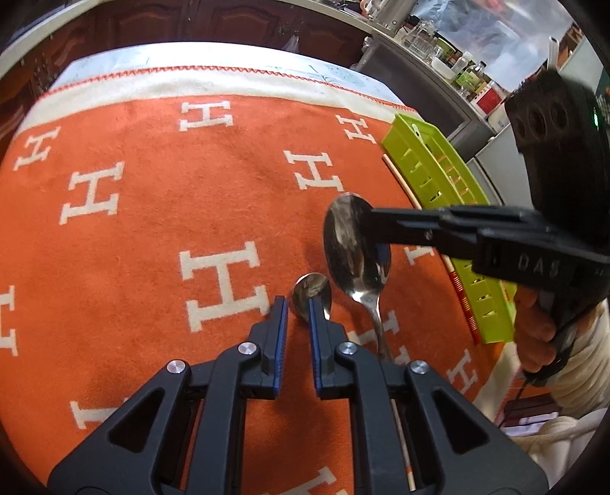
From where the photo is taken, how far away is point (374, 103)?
330mm

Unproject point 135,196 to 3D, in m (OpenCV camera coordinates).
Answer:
(-0.103, -0.027, 0.120)

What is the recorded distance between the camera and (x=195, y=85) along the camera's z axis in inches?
7.35

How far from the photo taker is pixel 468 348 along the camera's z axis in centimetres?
17.4

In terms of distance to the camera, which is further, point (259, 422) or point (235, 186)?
point (235, 186)

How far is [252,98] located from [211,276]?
0.618 ft

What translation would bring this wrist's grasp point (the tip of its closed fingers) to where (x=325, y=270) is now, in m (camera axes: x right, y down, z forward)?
(0.017, -0.015, 0.020)

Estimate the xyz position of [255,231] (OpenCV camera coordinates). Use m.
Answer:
(-0.027, -0.005, 0.143)

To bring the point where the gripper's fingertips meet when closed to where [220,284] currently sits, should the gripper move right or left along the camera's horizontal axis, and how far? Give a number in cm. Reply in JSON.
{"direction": "left", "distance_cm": 4.2}

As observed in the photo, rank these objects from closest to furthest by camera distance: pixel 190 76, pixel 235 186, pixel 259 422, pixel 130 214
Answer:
pixel 259 422 < pixel 130 214 < pixel 235 186 < pixel 190 76

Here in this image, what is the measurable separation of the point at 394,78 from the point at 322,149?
0.833 metres

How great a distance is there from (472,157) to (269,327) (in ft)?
2.827

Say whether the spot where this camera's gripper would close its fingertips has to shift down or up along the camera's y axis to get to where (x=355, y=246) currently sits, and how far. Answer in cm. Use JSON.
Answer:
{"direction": "up", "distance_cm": 3.1}

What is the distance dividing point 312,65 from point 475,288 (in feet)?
1.386

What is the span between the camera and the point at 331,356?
7.8 centimetres

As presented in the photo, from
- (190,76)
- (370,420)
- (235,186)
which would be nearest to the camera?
(370,420)

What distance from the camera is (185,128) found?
0.520ft

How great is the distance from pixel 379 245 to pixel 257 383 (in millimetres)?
102

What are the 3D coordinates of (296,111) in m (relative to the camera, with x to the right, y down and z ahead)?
(-0.003, -0.136, 0.224)

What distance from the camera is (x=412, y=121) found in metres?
0.254

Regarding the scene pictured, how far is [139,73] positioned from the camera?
169 millimetres

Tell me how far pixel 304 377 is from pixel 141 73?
32.8 cm

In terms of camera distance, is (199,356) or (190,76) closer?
(199,356)

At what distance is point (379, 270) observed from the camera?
0.134 m

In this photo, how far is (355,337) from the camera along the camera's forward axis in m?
0.137

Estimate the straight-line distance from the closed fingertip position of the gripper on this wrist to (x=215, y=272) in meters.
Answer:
0.049
